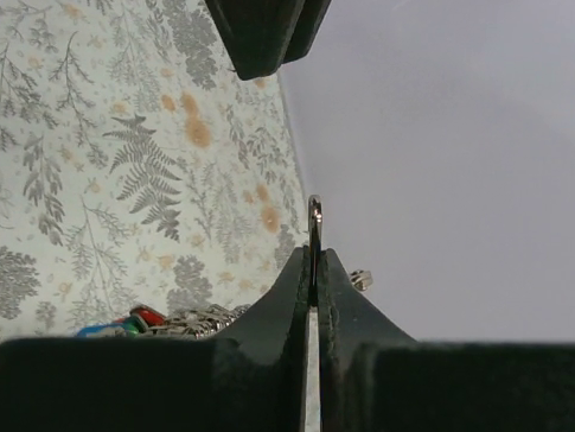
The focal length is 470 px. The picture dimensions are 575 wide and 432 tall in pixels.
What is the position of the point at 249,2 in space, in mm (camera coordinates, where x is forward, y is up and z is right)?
(122, 57, -10)

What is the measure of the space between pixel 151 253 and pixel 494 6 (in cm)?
60.1

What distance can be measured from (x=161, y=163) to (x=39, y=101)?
0.147 metres

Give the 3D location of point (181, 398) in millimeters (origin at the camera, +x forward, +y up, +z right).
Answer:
(33, -13, -7)

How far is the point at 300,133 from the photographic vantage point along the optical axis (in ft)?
2.829

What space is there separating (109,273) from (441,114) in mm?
526

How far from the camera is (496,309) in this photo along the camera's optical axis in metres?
0.655

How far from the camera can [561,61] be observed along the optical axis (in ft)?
2.011

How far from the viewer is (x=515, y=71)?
648mm

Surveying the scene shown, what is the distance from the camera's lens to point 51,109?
46.7 cm

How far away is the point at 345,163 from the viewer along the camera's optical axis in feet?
2.647

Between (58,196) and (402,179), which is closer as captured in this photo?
(58,196)

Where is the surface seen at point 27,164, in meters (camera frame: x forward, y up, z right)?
(0.434, 0.047, -0.236)

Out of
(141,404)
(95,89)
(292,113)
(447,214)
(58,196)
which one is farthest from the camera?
(292,113)

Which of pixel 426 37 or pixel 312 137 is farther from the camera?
pixel 312 137

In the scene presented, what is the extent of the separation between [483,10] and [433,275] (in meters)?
0.415

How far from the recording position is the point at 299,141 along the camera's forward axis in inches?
33.70

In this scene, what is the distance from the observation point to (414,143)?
28.89 inches

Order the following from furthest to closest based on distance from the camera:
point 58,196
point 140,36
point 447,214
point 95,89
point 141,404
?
point 447,214
point 140,36
point 95,89
point 58,196
point 141,404

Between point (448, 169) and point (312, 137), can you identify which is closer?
point (448, 169)

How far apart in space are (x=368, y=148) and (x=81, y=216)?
0.479 m

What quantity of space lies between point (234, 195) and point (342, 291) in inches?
22.27

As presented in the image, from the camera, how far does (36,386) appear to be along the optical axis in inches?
1.34
